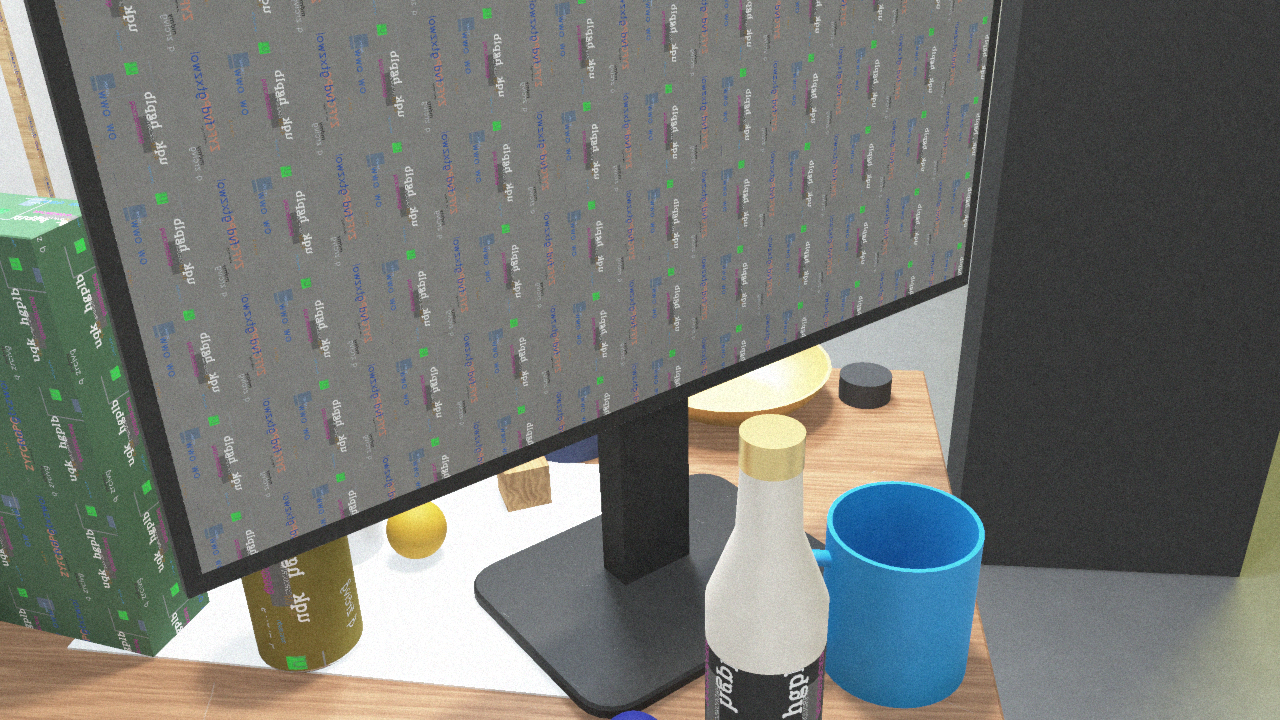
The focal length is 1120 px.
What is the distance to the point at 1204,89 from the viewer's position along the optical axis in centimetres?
162.6

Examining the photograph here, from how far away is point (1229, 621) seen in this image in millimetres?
1906

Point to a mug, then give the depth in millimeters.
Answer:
[897, 610], 630 millimeters

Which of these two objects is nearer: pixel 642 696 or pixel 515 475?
pixel 642 696

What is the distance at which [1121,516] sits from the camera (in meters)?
1.973

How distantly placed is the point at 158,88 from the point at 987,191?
62.07 inches

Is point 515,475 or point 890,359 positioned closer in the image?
point 515,475

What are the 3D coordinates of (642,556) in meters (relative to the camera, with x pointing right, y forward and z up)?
(0.002, 0.751, -0.132)

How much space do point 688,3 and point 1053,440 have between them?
152.2 centimetres

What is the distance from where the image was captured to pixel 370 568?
791mm

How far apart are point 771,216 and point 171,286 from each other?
0.358m

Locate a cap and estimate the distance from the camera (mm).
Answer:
(865,385), 965 mm

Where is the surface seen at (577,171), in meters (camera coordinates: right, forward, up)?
(-0.033, 0.593, 0.100)

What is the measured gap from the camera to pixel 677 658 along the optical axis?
68.9 centimetres

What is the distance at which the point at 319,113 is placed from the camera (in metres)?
0.497

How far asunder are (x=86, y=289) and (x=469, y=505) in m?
0.329

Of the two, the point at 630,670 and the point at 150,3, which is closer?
the point at 150,3

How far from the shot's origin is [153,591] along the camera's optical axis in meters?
0.707

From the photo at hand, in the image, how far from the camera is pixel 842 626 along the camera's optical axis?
0.660m
